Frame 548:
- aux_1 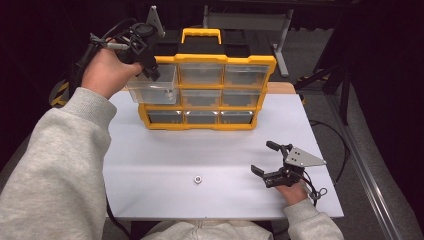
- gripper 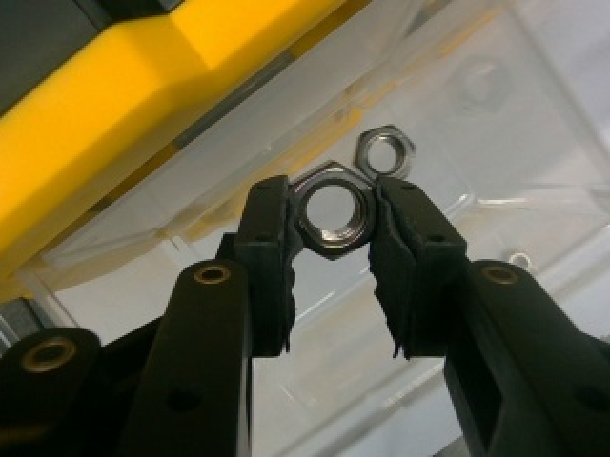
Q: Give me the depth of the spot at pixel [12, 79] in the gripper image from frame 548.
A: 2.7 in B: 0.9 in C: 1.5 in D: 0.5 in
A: A
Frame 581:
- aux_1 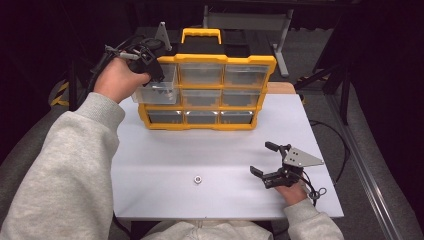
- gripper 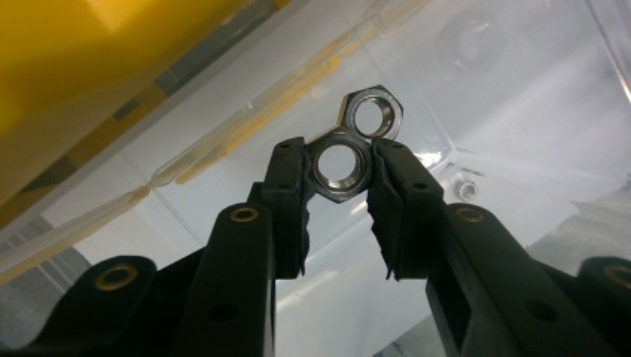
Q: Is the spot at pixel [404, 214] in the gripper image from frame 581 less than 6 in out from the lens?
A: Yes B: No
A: A
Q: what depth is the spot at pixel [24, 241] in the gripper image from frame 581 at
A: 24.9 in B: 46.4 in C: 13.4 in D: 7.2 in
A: C
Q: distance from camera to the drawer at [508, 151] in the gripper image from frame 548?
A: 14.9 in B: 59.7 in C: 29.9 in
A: A
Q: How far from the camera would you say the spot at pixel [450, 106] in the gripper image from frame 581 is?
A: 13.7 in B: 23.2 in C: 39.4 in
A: A
